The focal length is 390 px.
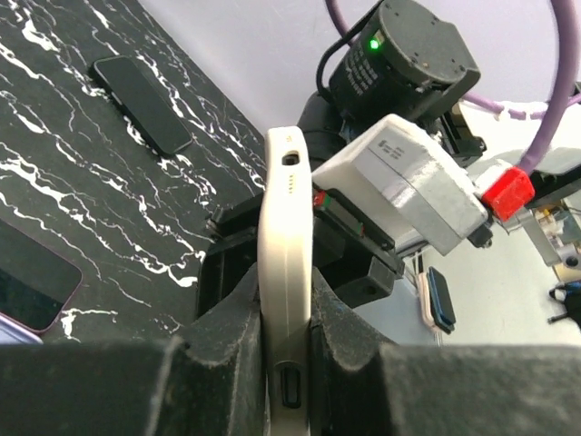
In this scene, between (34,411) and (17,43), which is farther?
(17,43)

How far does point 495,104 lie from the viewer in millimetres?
327

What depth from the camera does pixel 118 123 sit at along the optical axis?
497 millimetres

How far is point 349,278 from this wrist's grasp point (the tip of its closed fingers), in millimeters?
53

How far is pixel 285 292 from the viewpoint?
0.294 ft

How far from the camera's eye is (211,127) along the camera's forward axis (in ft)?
2.115

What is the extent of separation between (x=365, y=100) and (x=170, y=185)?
0.365 meters

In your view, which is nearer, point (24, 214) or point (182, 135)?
point (24, 214)

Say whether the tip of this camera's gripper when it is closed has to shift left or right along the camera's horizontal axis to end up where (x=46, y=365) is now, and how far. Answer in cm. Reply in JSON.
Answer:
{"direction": "left", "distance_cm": 1.9}

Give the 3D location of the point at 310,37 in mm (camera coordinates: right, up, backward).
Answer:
(34, 305, -665)

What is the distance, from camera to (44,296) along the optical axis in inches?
13.22

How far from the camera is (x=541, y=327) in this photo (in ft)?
7.409

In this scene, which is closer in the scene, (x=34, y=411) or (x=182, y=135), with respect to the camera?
(x=34, y=411)

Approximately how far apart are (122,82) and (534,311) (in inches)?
102.38

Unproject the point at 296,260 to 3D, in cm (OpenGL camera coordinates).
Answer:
(0.1, -0.9, -8.8)

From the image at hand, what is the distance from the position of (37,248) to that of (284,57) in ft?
1.677

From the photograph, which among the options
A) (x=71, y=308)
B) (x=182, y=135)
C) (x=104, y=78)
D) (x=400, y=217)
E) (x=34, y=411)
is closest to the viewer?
(x=34, y=411)

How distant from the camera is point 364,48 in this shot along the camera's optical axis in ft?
0.661

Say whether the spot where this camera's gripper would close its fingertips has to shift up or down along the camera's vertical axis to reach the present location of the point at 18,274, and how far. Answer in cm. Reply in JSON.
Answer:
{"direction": "down", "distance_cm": 2.9}

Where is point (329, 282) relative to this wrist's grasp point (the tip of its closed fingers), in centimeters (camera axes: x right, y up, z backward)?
(2.1, -1.3, -4.6)

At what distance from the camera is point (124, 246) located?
0.428 m

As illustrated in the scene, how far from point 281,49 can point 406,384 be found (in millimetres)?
725

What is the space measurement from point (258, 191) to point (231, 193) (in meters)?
0.067

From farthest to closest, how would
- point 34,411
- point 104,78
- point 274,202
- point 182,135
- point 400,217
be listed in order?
point 182,135 > point 104,78 > point 400,217 > point 274,202 > point 34,411

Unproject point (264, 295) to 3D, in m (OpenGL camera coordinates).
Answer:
(-0.006, -0.018, -0.090)

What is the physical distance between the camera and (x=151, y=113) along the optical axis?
53.4cm

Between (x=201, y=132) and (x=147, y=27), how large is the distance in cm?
19.4
